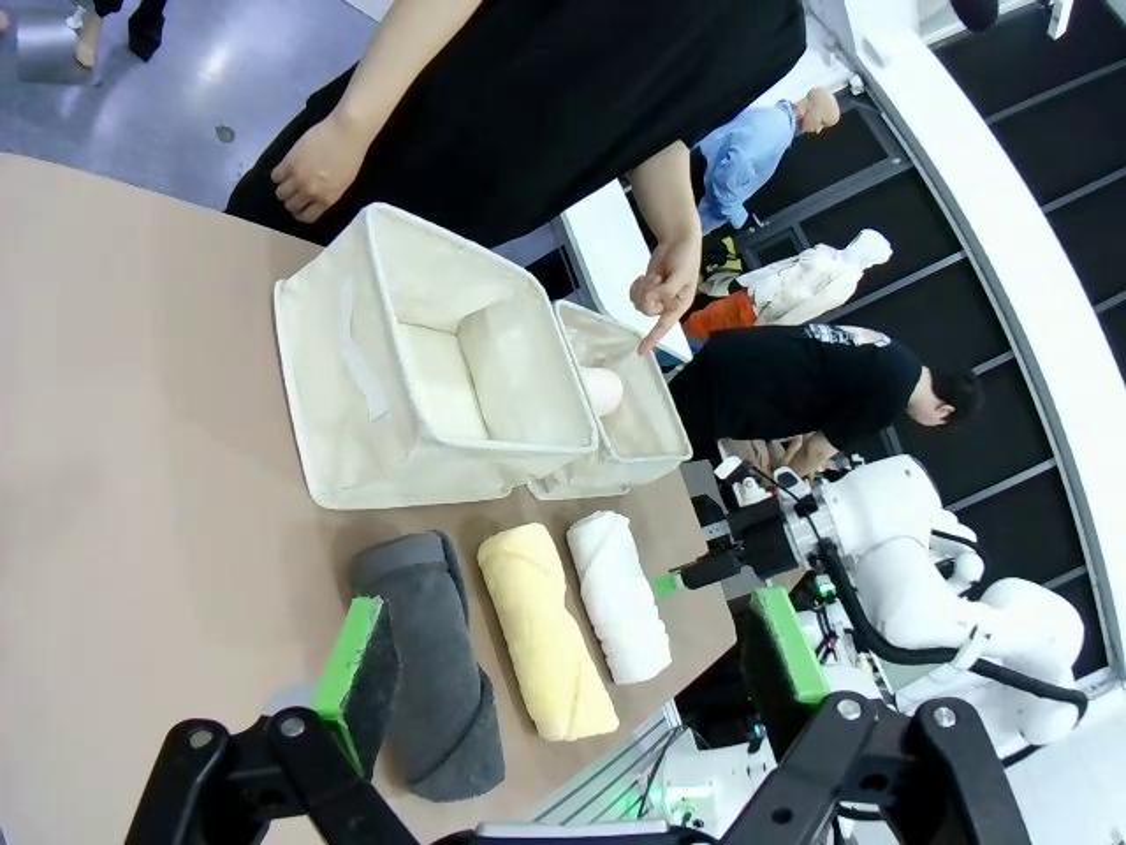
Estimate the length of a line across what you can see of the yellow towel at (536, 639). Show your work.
Real span ≈ 7.0 cm
Edge pixels: (509, 649), (577, 625)
Span in the image = sqrt((577 - 509)^2 + (649 - 625)^2) = 72 px
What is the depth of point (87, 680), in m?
0.27
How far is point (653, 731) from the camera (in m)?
1.03
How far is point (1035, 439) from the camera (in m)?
3.64
